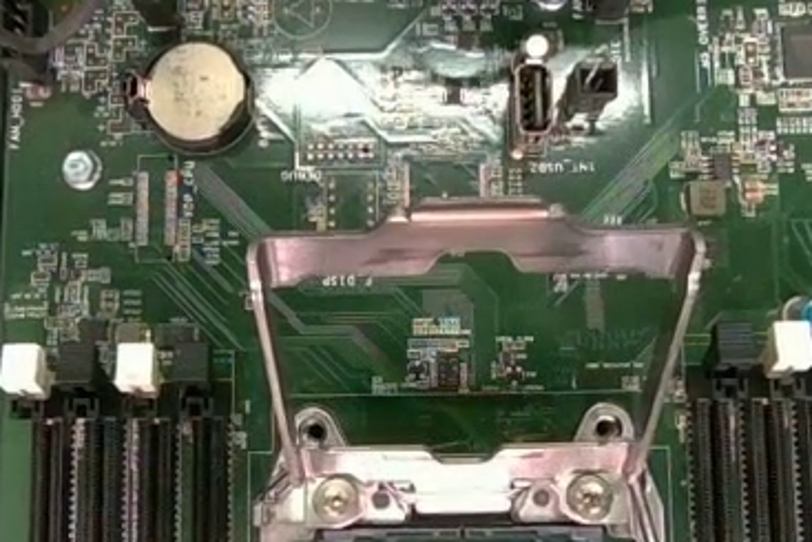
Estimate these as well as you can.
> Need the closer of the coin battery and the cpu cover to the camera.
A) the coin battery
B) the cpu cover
B)
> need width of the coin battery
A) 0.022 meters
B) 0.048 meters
A)
